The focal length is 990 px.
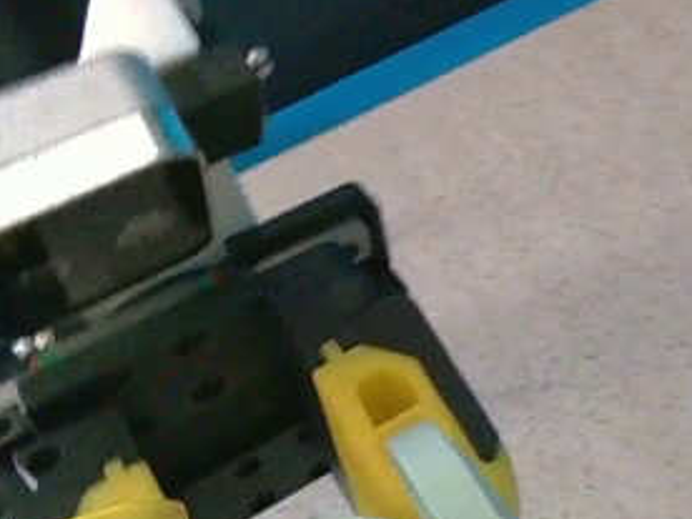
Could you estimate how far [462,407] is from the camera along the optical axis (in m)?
0.191

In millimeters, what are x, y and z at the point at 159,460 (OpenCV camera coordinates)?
(-39, 43, 222)

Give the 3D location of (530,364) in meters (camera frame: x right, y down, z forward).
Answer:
(0.102, 0.058, 0.538)

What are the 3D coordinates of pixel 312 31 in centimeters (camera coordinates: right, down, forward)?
(-2.7, -18.6, 79.9)

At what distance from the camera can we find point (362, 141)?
0.741m

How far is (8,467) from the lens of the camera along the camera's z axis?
200 mm

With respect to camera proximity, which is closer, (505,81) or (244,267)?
(244,267)

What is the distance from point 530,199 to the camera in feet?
2.059

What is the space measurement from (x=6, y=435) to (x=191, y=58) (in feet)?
0.275

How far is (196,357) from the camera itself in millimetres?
209

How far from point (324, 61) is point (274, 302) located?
0.638m

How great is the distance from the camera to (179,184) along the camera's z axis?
0.532 feet

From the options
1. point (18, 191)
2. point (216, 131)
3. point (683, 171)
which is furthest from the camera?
point (683, 171)

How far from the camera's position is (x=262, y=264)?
216mm

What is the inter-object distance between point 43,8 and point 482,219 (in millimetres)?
427

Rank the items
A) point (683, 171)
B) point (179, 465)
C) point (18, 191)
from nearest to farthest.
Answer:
point (18, 191), point (179, 465), point (683, 171)

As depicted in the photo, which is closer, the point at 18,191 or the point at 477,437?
the point at 18,191

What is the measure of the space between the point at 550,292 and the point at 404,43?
0.336 m

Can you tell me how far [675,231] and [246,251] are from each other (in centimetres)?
40.5

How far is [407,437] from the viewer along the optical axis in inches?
6.21

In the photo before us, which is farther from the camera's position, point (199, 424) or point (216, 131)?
point (199, 424)

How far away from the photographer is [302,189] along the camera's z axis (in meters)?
0.726

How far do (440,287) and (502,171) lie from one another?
0.336 feet
